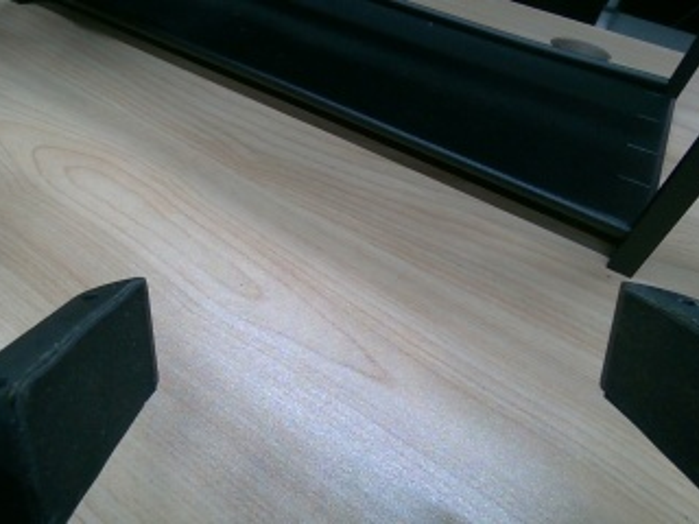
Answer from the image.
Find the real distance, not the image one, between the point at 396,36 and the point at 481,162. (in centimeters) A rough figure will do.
The point at 481,162 lies at a distance from the point at 396,36 of about 18 cm.
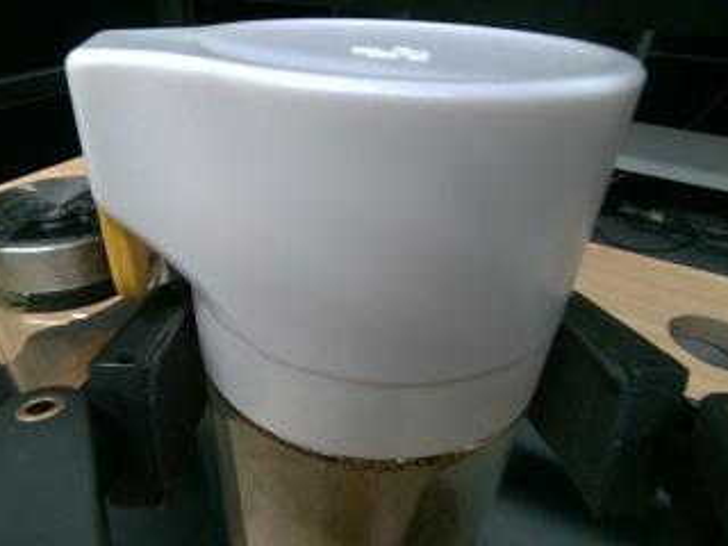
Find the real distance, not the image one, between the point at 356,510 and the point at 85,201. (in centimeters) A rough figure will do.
The point at 85,201 lies at a distance from the point at 356,510 of about 14 cm.
